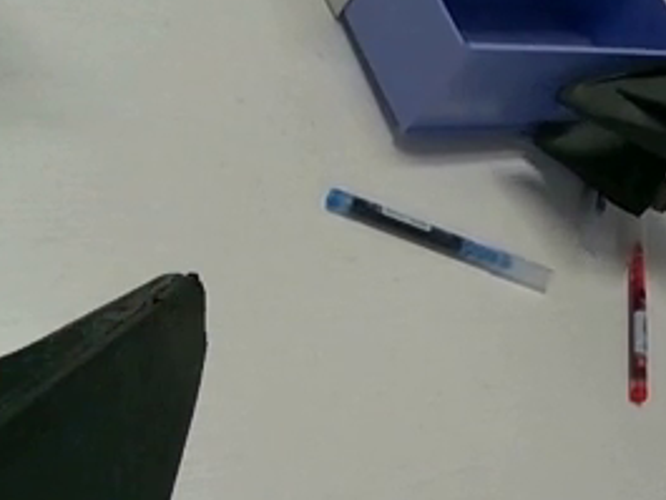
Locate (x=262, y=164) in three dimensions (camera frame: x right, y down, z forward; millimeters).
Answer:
(-34, -44, 507)

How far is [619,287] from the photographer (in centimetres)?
59.5

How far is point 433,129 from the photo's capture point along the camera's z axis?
57.0cm

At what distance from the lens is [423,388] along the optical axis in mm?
485

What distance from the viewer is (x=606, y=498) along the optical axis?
50.6 cm

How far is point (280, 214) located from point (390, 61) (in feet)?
0.41

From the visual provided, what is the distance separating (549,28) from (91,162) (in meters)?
0.38

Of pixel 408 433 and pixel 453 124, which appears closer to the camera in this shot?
pixel 408 433

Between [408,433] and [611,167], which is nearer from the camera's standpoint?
[408,433]

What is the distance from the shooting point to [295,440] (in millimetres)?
439

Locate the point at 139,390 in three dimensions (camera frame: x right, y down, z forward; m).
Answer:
(-0.023, 0.017, 0.129)

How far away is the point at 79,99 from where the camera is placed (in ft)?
1.56

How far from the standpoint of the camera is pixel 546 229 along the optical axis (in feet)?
1.93

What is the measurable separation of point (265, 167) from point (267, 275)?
62 millimetres

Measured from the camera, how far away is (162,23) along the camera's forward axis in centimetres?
52.3

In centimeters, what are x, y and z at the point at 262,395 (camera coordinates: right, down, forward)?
(-2.9, 6.3, 44.2)

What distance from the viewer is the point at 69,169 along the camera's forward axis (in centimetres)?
45.4

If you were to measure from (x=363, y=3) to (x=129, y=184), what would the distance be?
19.1 centimetres

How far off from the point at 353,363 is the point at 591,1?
377 millimetres

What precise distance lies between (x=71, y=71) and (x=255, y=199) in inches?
4.07

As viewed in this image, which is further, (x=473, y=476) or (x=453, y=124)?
(x=453, y=124)
